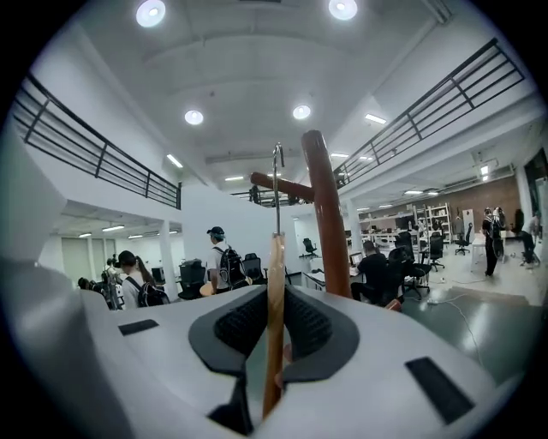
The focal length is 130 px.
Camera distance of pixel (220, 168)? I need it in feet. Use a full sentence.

The distance between the lens and pixel (220, 168) is 22.6 feet.

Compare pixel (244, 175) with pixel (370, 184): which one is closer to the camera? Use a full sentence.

Between pixel (370, 184) and pixel (244, 175), the nearer to the camera turns out to be pixel (370, 184).

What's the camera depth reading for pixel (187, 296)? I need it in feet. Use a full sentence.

Pixel (187, 296) sits 7.7 feet from the camera.

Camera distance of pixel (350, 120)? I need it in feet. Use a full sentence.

The camera sees pixel (350, 120) at a depth of 13.4 feet.

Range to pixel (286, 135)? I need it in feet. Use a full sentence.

The distance between the camera and pixel (286, 135) comes out to 17.1 feet.

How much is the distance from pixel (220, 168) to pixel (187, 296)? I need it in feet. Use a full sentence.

Pixel (220, 168) and pixel (187, 296) are 21.9 feet apart.

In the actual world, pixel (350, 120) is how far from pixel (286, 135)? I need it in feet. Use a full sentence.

As the crow flies, pixel (350, 120) to pixel (286, 135) is 9.3 feet.

